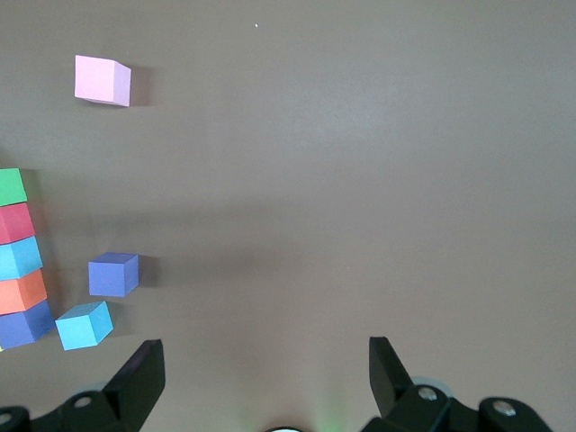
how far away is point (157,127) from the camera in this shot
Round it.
around 0.60 m
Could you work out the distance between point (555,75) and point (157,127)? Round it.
around 0.69 m
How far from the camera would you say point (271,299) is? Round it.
around 0.66 m
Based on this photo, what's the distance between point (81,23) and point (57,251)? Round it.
around 0.40 m
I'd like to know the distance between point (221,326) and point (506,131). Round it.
around 0.63 m
